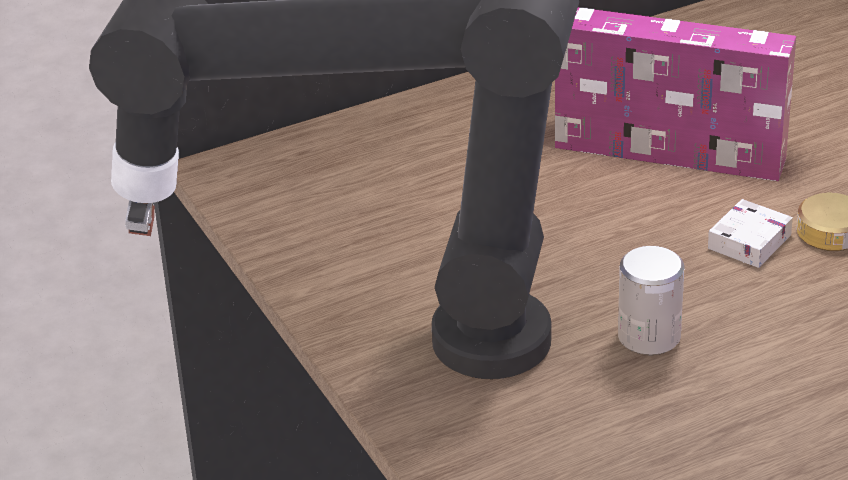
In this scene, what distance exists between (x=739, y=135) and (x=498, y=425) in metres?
0.584

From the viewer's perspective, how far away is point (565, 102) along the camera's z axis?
2.660m

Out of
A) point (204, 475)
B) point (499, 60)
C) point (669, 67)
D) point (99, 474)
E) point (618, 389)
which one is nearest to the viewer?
point (499, 60)

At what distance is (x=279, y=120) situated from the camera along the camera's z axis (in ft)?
9.140

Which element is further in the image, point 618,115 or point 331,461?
point 331,461

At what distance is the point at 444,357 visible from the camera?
2.336 meters

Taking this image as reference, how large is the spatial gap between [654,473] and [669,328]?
209 mm

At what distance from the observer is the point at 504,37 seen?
6.760 ft

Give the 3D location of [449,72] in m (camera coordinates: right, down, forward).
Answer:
(0.036, -0.240, 2.882)

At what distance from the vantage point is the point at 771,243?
248.4 cm

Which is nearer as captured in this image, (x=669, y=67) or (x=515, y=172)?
(x=515, y=172)

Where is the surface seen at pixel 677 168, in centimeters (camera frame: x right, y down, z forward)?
(33.5, -9.4, 265.9)

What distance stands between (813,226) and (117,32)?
903 mm

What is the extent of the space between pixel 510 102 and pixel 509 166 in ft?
0.272

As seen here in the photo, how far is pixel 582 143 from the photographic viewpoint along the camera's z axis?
2689 mm

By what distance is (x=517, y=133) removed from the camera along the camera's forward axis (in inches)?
84.70

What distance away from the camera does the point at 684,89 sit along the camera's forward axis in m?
2.590
